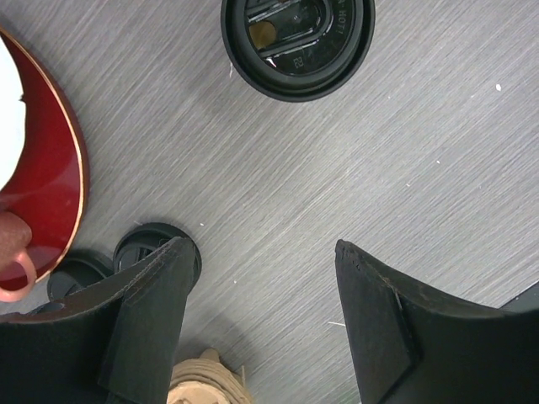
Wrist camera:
**What are the components, in metres, of the vector that starts at the fingertips and ends at the pink mug? Use camera axes x right, y down, z forward.**
(-0.251, 0.012, 0.177)

